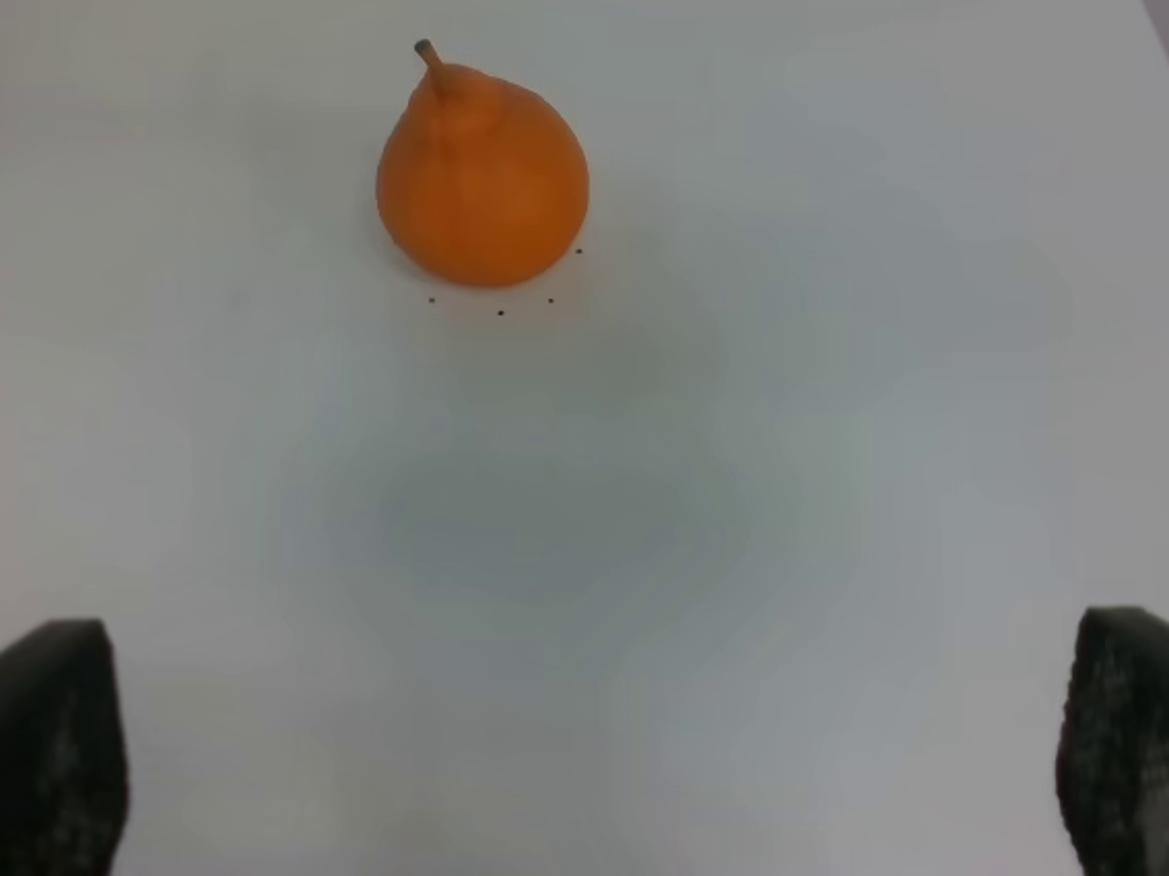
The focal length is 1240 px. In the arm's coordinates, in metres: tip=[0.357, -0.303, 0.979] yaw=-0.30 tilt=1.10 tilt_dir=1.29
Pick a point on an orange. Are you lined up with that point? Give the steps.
Orange: at (483, 176)
Spot straight below the gripper: below the picture
Offset right in the picture ≈ -0.032 m
Offset up in the picture ≈ 0.299 m
Picture right, in the arm's axes = (cos(yaw), sin(yaw)) = (cos(-0.30), sin(-0.30)) = (0.955, -0.296)
Picture up, in the arm's axes = (-sin(yaw), cos(yaw)) = (0.296, 0.955)
Move = offset right · picture right + offset up · picture up = -0.032 · (0.955, -0.296) + 0.299 · (0.296, 0.955) = (0.058, 0.295) m
Goal = tip + move = (0.357, -0.303) + (0.058, 0.295) = (0.415, -0.008) m
Length of the move = √(0.058² + 0.295²) = 0.301 m
Lined up (within 0.02 m)? 0.301 ≥ 0.02, so no
